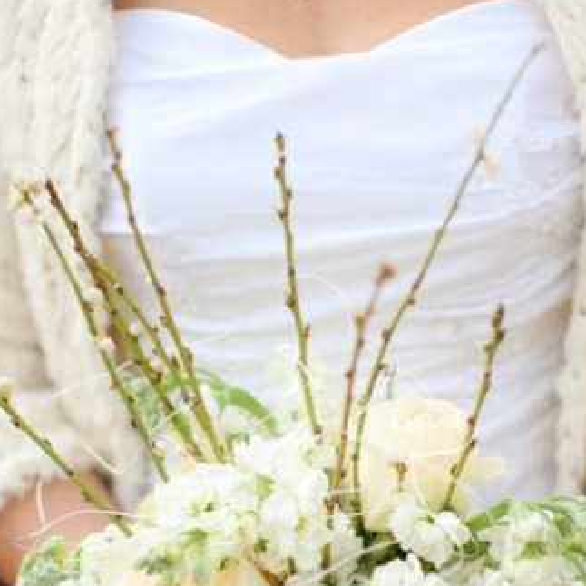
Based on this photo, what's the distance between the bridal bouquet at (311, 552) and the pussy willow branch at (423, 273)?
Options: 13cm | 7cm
13cm
